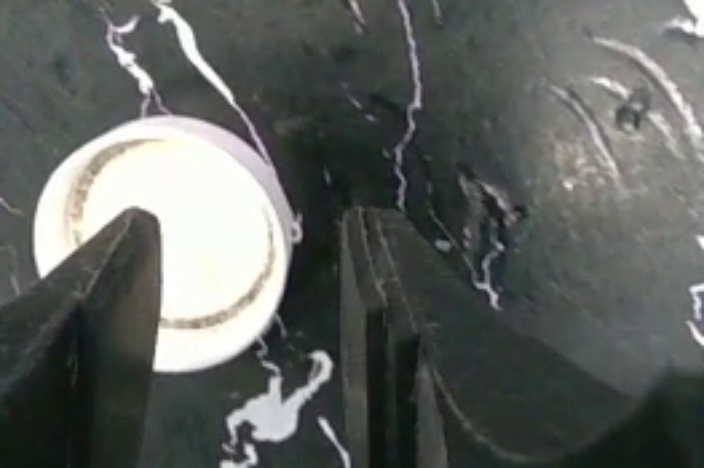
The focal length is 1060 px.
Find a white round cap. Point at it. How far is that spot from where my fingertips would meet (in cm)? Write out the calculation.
Where the fingertips would meet: at (249, 227), depth ≈ 14.9 cm
White round cap: at (188, 172), depth ≈ 17.0 cm
Ahead = object depth - fingertip depth = 17.0 - 14.9 = 2.1 cm
Right of the fingertips ≈ -1.1 cm
Down from the fingertips ≈ -0.7 cm
Distance = √(ahead² + right² + down²) = √(2.1² + (-1.1)² + (-0.7)²) = 2.5 cm
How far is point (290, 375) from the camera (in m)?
0.178
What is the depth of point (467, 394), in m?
0.079
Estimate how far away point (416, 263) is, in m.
0.116
